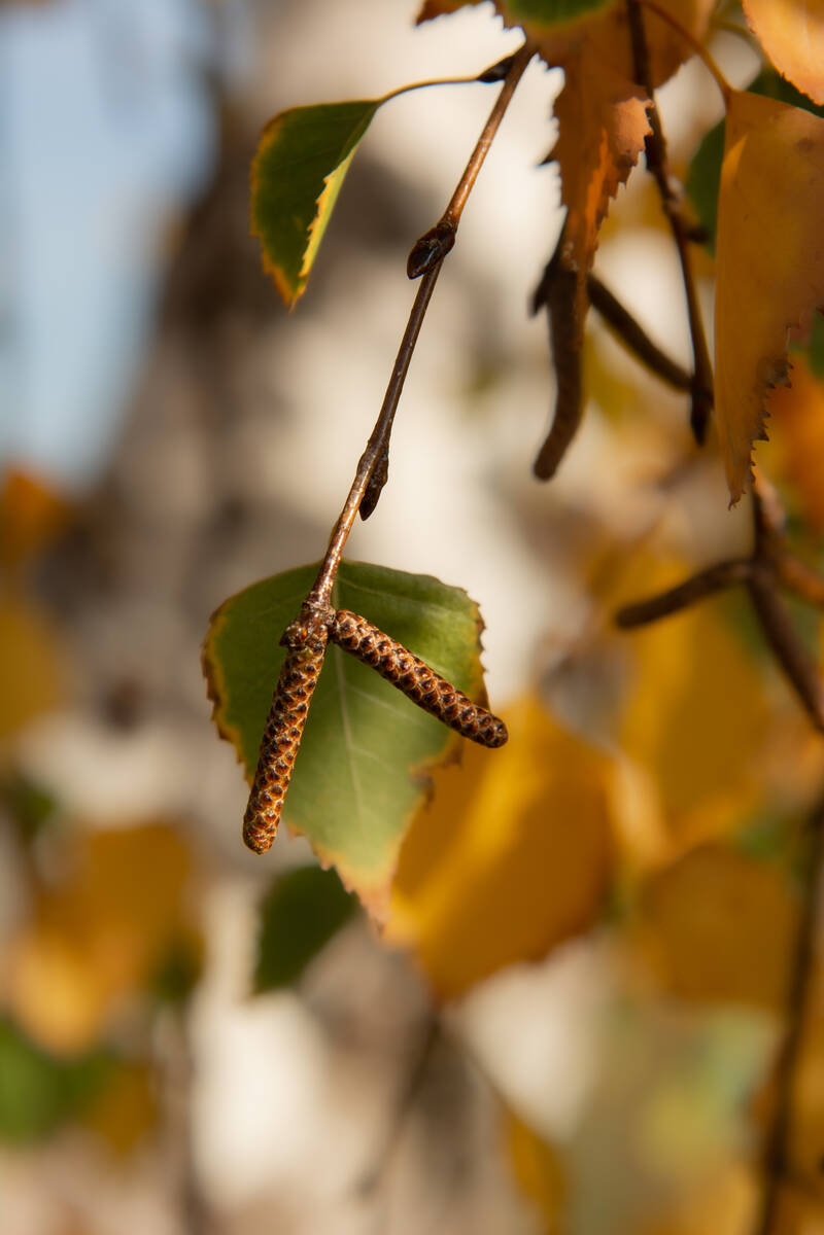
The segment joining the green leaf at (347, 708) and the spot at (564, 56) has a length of 6 centimeters.
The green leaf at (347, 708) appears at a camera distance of 13 centimeters.
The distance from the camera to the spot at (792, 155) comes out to 12 centimeters.
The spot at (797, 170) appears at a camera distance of 12 centimeters.
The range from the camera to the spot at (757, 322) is 11 centimeters.
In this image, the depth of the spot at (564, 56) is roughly 12 centimeters.
